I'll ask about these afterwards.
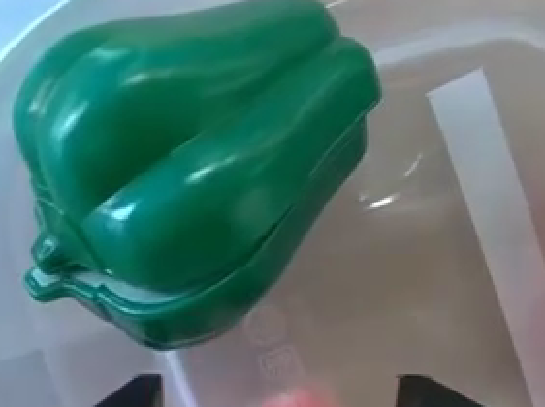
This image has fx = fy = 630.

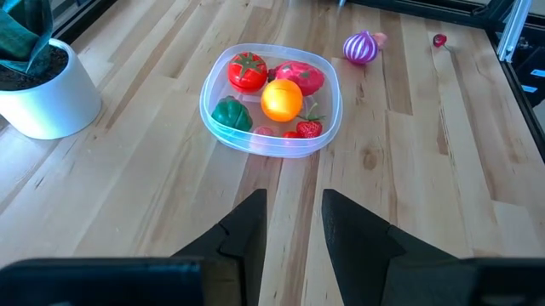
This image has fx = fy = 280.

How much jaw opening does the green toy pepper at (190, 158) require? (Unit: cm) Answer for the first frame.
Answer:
4.9
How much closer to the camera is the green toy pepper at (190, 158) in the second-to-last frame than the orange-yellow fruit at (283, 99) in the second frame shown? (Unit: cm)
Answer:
24.7
